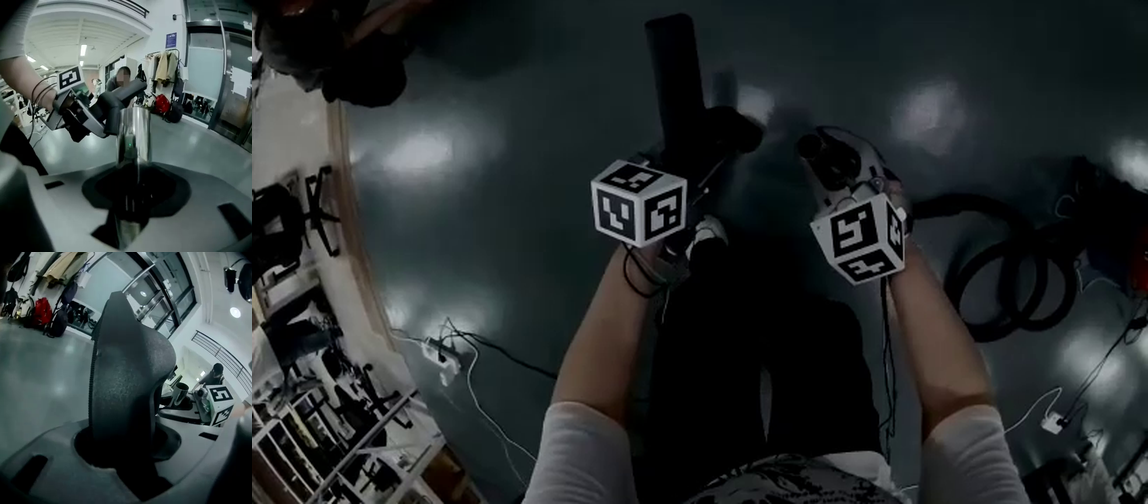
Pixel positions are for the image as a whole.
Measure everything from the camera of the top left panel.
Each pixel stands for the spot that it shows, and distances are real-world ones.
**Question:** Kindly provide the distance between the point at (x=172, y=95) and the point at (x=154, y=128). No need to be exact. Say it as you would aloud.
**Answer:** eighty-seven centimetres

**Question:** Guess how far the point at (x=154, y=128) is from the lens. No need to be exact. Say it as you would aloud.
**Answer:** one hundred twelve centimetres

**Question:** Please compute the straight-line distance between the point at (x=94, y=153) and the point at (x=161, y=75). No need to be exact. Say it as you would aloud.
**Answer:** one hundred sixty centimetres

